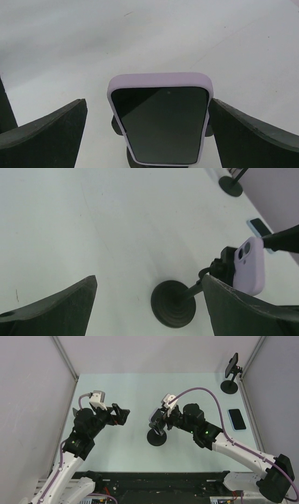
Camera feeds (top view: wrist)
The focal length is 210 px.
What lateral offset do the fingertips have to make up to be aligned with the phone located at (161,117)?
Answer:
right by 1.2 centimeters
Where along the depth axis is the phone located at (161,117), counting from the camera?
Answer:
roughly 17.0 centimeters
